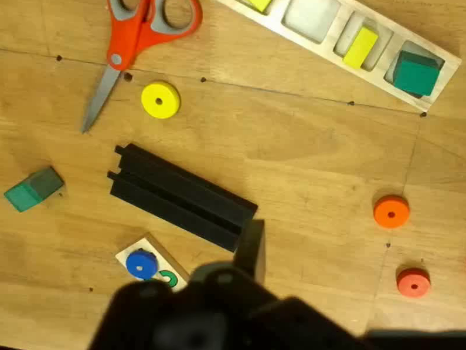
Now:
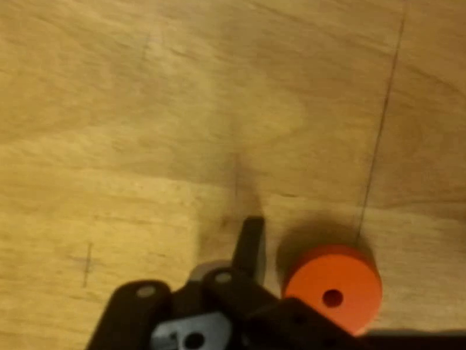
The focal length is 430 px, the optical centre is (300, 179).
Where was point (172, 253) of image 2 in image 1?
[335, 196]
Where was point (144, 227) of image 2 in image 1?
[326, 187]
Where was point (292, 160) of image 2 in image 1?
[379, 167]
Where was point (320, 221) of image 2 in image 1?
[388, 187]
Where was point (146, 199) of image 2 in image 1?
[328, 178]
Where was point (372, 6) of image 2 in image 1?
[409, 120]
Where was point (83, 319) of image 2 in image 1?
[303, 216]
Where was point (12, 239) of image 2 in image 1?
[282, 190]
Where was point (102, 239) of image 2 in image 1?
[312, 191]
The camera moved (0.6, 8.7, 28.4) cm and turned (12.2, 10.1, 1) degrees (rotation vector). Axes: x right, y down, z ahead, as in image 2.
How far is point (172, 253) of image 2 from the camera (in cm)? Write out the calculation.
Match in image 1: (335, 196)
Lens distortion: small
Corrected for the turn = (335, 196) rotated by (-12.2, -10.1, -1) degrees = (260, 290)
Shift in x = 260 - 172 = 88 px
Pixels from centre = 260 - 300 = -40 px
Depth = (focal length · move right - pixels from centre · move ahead) / shift = (430 · 0.6 - (-40) · 28.4) / 88 = (258 - (-1136)) / 88 = 1394 / 88 = 15.8 cm
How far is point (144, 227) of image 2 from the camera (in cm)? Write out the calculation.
Match in image 1: (326, 187)
Lens distortion: small
Corrected for the turn = (326, 187) rotated by (-12.2, -10.1, -1) degrees = (250, 281)
Shift in x = 250 - 144 = 106 px
Pixels from centre = 250 - 300 = -50 px
Depth = (focal length · move right - pixels from centre · move ahead) / shift = (430 · 0.6 - (-50) · 28.4) / 106 = (258 - (-1420)) / 106 = 1678 / 106 = 15.8 cm
